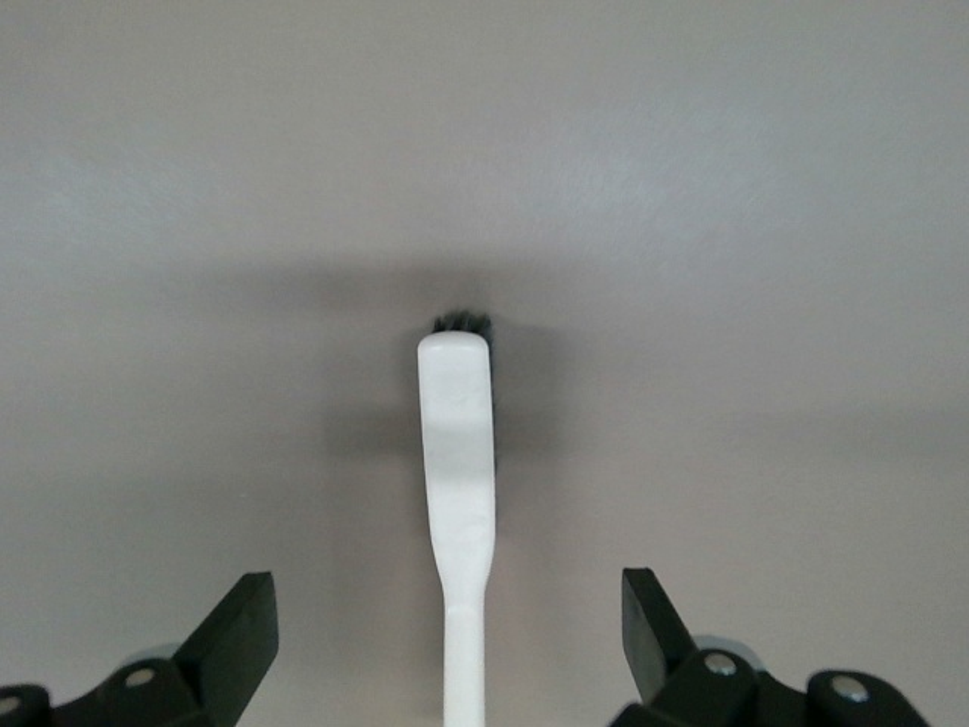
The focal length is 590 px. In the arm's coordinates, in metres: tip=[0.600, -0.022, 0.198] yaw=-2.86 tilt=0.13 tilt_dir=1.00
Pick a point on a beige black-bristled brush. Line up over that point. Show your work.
Beige black-bristled brush: pixel (458, 455)
Going straight down, the gripper lands at: (493, 421)
Gap right in the image ≈ -0.018 m
Gap up in the image ≈ -0.017 m
Image right, in the arm's axes = (cos(yaw), sin(yaw)) = (cos(-2.86), sin(-2.86)) = (-0.961, -0.278)
Image up, in the arm's axes = (-sin(yaw), cos(yaw)) = (0.278, -0.961)
Move = gap right · image right + gap up · image up = -0.018 · (-0.961, -0.278) + (-0.017) · (0.278, -0.961) = (0.013, 0.021) m
Goal = tip + move = (0.600, -0.022) + (0.013, 0.021) = (0.613, -0.001) m
Length of the move = √(0.013² + 0.021²) = 0.025 m
Lined up before moving (within 0.02 m)? 0.025 ≥ 0.02, so no
